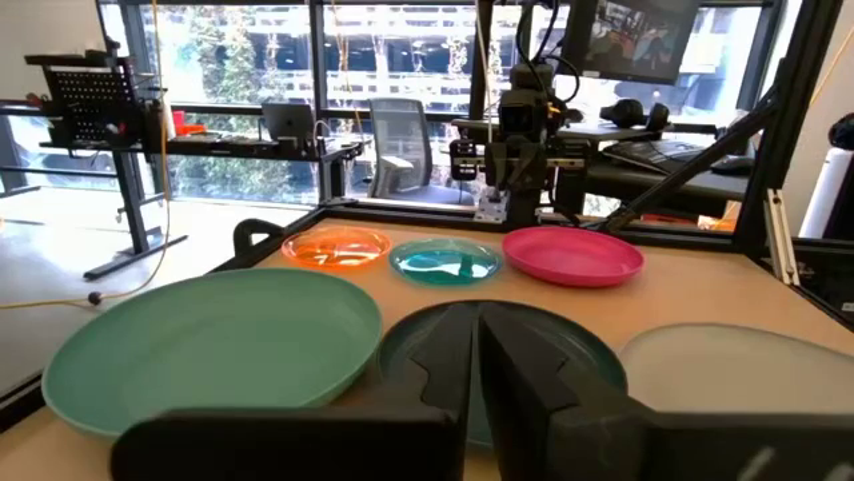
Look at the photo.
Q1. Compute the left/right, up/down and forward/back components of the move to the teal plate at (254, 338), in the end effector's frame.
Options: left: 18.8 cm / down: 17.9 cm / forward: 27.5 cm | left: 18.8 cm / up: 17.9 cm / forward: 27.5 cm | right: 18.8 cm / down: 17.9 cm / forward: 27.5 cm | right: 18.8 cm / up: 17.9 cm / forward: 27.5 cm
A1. left: 18.8 cm / down: 17.9 cm / forward: 27.5 cm

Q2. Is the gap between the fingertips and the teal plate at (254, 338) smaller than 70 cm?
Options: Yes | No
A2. Yes

